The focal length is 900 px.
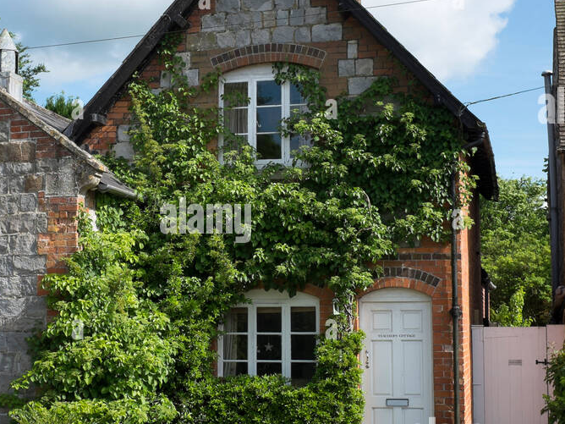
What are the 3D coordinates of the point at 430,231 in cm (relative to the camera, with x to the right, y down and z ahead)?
(196, 27, 1226)

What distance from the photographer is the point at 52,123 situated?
15894 millimetres

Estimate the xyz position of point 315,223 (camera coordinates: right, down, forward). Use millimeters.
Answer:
(450, 164, 12405)

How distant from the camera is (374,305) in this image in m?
12.6

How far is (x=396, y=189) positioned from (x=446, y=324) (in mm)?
1945

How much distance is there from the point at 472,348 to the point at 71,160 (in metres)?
7.77

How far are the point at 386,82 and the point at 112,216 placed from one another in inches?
165

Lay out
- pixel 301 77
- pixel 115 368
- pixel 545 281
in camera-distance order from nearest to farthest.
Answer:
pixel 115 368
pixel 301 77
pixel 545 281

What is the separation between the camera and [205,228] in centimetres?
1254

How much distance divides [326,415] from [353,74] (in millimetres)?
4807

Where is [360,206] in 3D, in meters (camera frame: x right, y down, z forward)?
(1.05, -0.06, 12.38)

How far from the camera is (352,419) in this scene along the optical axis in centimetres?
1173

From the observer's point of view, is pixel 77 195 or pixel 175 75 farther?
pixel 175 75

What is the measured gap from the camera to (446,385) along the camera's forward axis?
12.1 m

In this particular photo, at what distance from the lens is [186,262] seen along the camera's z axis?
40.7ft

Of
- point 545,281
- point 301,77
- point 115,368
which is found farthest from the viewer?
point 545,281

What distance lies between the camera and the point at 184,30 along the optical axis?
13.6m

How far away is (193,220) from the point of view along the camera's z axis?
12.6 metres

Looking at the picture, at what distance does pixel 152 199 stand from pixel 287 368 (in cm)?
304

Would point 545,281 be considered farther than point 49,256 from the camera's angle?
Yes

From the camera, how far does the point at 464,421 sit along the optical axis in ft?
42.5

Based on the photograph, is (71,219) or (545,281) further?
(545,281)

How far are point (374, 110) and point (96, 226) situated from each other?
4201 mm
